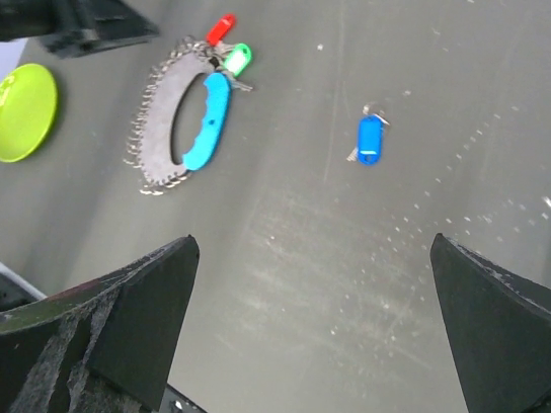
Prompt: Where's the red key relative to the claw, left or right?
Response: Left

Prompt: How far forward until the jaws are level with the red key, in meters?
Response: About 0.385 m

